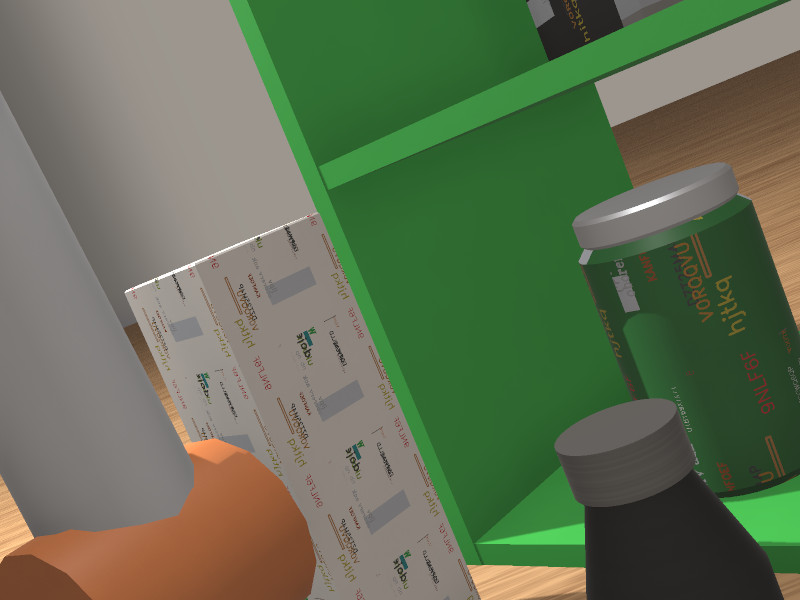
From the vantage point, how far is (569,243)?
0.626 m

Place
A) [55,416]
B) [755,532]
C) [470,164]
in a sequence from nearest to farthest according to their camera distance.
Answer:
1. [55,416]
2. [755,532]
3. [470,164]

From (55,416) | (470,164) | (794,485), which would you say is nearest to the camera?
(55,416)

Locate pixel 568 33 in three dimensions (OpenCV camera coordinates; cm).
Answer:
(9.8, -15.5, 56.4)

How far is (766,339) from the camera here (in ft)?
1.428

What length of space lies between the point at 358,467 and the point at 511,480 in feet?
0.514

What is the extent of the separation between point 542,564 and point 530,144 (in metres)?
0.265

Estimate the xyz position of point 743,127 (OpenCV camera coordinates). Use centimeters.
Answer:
(79.3, -39.8, 223.7)

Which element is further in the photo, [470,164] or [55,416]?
[470,164]

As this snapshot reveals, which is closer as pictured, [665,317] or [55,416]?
[55,416]

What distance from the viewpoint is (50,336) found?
33.9cm

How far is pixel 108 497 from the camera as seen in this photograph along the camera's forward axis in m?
0.340

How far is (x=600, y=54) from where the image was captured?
36.8 centimetres

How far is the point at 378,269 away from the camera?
20.03 inches

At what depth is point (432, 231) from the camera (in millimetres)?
542

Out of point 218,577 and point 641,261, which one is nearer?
point 218,577

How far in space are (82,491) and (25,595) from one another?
42mm

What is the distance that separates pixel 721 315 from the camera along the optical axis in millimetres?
430

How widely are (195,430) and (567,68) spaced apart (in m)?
0.225

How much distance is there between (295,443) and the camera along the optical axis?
0.400 meters

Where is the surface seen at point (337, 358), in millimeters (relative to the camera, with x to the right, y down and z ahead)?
(-27, 25, 420)

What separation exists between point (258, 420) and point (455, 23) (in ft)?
0.999

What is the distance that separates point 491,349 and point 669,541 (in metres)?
0.343
